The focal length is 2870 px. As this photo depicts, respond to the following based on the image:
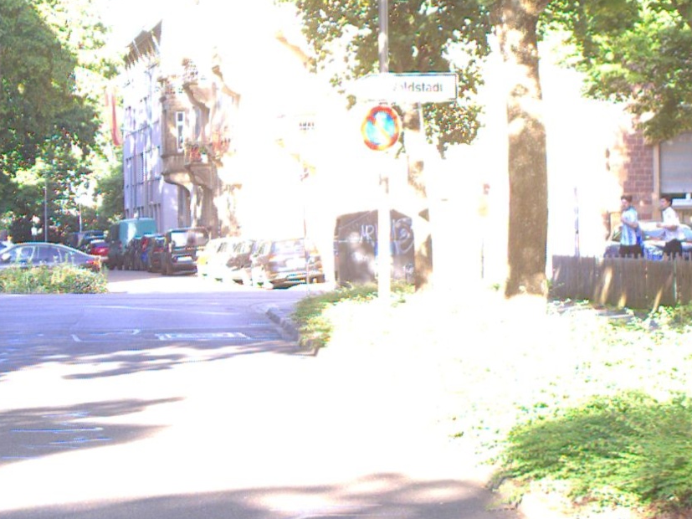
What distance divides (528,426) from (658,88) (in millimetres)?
44823

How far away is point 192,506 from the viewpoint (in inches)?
658

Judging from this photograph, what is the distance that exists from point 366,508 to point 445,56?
2444cm

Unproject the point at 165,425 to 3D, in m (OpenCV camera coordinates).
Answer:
(-1.51, 1.38, 23.94)

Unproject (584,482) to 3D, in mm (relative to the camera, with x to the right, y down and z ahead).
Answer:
(1340, 1248, 16271)

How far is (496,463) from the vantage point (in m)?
19.0

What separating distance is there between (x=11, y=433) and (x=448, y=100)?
1381 centimetres

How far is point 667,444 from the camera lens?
15336mm

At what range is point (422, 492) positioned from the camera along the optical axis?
17.6 m

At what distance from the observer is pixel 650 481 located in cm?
1482

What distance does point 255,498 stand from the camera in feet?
56.4

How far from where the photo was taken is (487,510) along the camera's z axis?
16475 mm

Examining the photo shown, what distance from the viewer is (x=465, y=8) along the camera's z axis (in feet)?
131

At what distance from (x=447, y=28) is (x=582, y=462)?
72.9ft

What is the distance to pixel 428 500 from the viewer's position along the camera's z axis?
56.1 feet

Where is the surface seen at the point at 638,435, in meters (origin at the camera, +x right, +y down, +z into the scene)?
(1.65, 0.99, 16.40)
